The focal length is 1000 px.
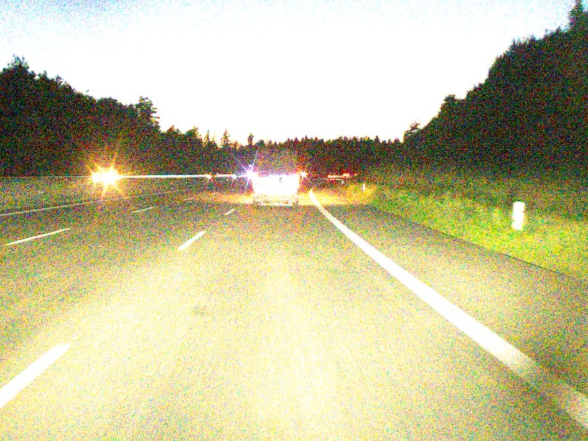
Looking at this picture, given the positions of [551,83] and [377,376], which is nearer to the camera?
[377,376]

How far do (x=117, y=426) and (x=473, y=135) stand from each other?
6866 cm

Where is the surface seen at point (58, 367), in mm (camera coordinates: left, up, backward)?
(1902, -1131, -8178)

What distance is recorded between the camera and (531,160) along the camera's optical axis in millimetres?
40703

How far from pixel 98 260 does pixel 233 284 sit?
4.39m

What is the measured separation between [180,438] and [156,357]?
2.69 meters

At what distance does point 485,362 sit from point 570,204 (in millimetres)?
20328

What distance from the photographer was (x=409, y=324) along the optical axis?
10.9 metres

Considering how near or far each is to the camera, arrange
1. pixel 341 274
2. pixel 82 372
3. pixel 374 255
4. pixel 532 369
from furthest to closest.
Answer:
pixel 374 255
pixel 341 274
pixel 532 369
pixel 82 372

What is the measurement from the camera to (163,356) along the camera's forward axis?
341 inches

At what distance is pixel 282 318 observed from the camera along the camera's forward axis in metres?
11.1

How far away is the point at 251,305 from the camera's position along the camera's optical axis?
40.5 feet

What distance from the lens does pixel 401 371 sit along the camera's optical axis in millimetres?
8050

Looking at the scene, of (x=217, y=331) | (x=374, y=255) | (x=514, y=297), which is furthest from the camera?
(x=374, y=255)

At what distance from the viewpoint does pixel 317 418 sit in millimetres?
6556

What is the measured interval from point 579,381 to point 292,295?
5.82 m

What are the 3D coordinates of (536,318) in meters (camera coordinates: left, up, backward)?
(-2.74, -1.05, -11.44)

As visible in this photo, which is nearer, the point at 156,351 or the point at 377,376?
the point at 377,376

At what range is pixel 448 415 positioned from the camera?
6733 millimetres

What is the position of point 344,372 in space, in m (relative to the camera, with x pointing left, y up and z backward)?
(-0.40, -1.14, -8.00)

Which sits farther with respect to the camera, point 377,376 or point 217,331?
point 217,331

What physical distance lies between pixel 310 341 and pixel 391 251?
39.8 ft

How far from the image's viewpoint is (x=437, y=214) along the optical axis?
33308 millimetres
